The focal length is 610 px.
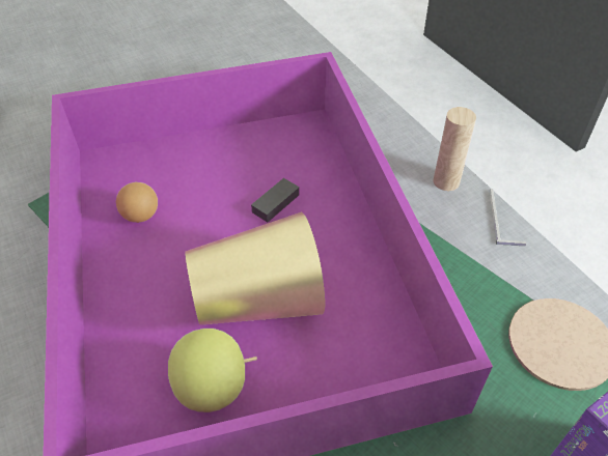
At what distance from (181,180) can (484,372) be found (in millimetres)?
370

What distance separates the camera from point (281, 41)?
0.834 m

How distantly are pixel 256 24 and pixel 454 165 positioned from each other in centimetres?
39.9

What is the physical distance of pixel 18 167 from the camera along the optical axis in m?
0.675

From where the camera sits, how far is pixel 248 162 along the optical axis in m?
0.668

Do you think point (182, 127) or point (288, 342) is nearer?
point (288, 342)

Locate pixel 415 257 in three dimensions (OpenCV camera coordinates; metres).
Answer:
(0.093, 0.025, 0.513)

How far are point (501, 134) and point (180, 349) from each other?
159.9 centimetres

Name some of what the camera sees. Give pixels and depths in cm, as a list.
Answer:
- cylinder (453, 147): 60.0 cm
- hex key (497, 224): 60.8 cm
- block (275, 200): 61.3 cm
- cup (257, 274): 47.5 cm

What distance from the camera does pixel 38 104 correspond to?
2.456 feet

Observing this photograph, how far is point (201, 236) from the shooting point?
59.8 cm

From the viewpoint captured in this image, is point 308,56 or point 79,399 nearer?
point 79,399

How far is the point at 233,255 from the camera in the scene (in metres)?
0.481

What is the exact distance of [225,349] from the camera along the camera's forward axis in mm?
452

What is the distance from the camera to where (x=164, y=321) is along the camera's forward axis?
1.755 feet

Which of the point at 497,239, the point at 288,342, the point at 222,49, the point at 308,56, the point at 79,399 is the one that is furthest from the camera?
the point at 222,49

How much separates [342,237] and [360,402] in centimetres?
21.2

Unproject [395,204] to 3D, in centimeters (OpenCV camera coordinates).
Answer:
(8.0, -2.0, 53.7)
